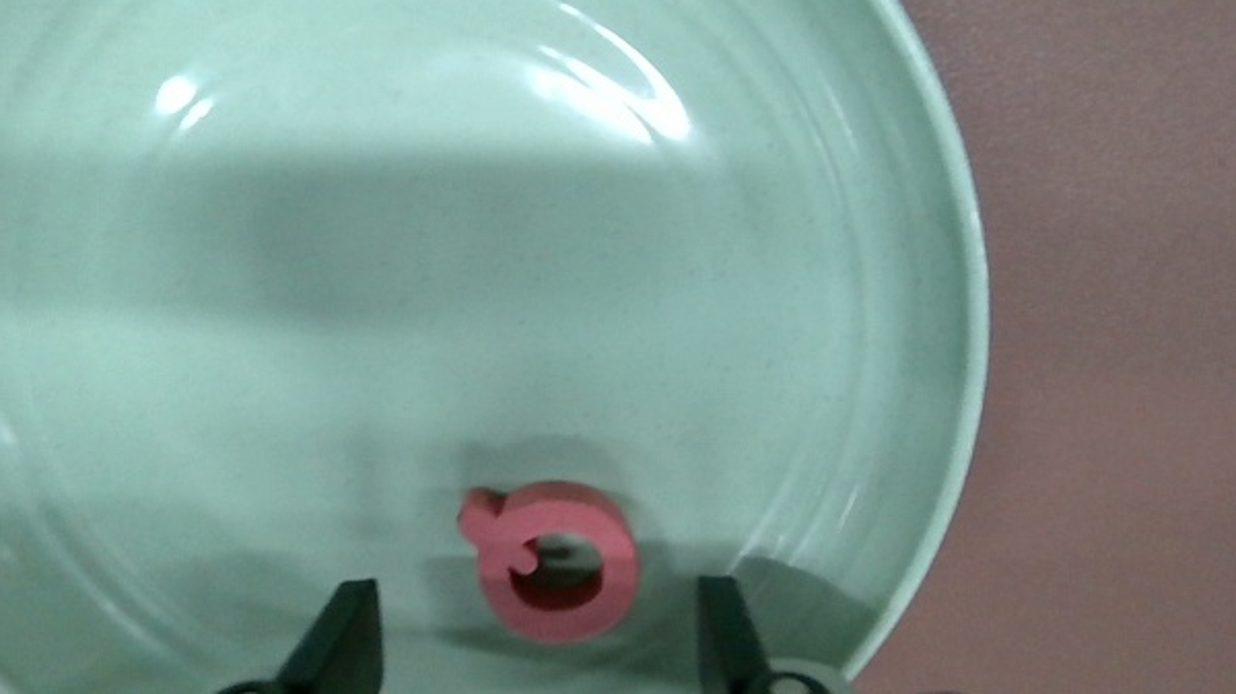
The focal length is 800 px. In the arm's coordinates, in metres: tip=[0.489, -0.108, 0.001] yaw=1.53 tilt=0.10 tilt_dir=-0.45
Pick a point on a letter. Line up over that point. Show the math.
Letter: at (555, 565)
Going straight down, the gripper lands at: (537, 612)
Gap right in the image ~ 0.005 m
Gap up in the image ~ 0.010 m
Image right, in the arm's axes = (cos(yaw), sin(yaw)) = (cos(1.53), sin(1.53)) = (0.041, 0.999)
Image up, in the arm's axes = (-sin(yaw), cos(yaw)) = (-0.999, 0.041)
Move = gap right * image right + gap up * image up = 0.005 * (0.041, 0.999) + 0.010 * (-0.999, 0.041) = (-0.010, 0.005) m
Goal = tip + move = (0.489, -0.108) + (-0.010, 0.005) = (0.479, -0.103) m
Length of the move = sqrt((-0.010)**2 + 0.005**2) = 0.011 m
Lined up already (within 0.02 m)? 0.011 < 0.02, so yes
